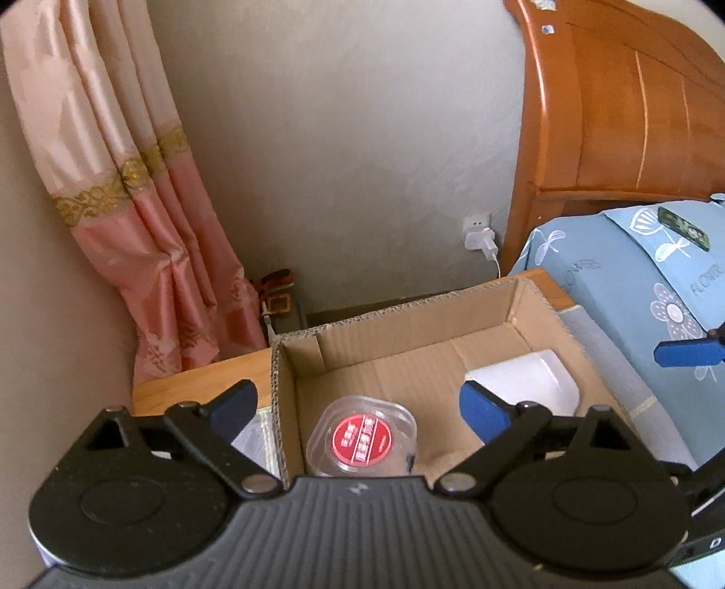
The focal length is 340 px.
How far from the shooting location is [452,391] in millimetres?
296

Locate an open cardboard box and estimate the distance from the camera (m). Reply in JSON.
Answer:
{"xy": [408, 330], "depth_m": 0.313}

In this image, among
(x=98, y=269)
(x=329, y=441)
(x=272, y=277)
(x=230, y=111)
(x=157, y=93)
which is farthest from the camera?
(x=272, y=277)

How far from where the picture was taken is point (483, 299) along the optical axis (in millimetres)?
311

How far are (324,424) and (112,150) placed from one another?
428 millimetres

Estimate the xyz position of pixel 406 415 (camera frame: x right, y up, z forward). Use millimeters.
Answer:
(35, -83, 237)

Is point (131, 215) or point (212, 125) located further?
point (212, 125)

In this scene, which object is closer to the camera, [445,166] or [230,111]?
[230,111]

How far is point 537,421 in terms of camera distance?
0.268 ft

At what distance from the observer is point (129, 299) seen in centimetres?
52.7

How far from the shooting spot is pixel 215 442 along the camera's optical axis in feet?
0.242

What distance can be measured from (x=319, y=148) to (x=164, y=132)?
366mm

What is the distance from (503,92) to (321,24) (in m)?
0.454

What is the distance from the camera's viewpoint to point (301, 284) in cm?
95.8

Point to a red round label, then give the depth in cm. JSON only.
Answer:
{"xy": [361, 442], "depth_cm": 22.2}

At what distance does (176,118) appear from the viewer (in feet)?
1.437

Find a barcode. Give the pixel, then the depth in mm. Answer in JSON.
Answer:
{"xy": [535, 380], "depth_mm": 240}

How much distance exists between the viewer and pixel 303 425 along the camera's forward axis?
280 millimetres

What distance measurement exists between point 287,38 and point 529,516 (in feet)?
2.521

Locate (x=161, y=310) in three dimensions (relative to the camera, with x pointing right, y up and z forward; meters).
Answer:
(-0.337, -0.012, 0.508)
